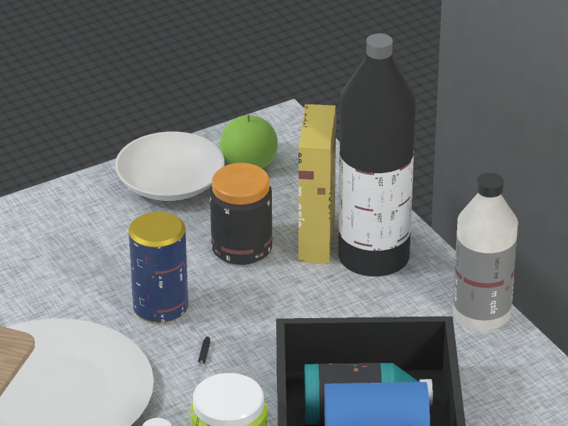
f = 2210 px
(1) How far is the bottle located at x=485, y=258 from me, looking through this camera?
(A) 8 feet
(B) 15 feet
(C) 25 feet
(D) 45 feet
Solution: A
(2) Determine whether the can located at x=158, y=267 is positioned farther from the camera than pixel x=228, y=22.
(A) No
(B) Yes
Solution: A
(3) What's the distance from my viewpoint to the jar located at x=241, y=214?
(A) 9 feet
(B) 3 feet
(C) 5 feet
Solution: A
(4) Find the distance between pixel x=246, y=145 and the camera.
(A) 2 feet
(B) 9 feet
(C) 5 feet
(D) 1 foot
Solution: B
(5) Pixel x=141, y=122 nearer to the lens than pixel x=506, y=221?
(A) Yes
(B) No
Solution: B
(6) Depth comparison between pixel x=48, y=223 and pixel x=244, y=410: which is farther?
(A) pixel x=244, y=410
(B) pixel x=48, y=223
Solution: B
(7) How far into the scene is pixel x=433, y=303, counting from the camera?
(A) 13 feet
(B) 9 feet
Solution: B
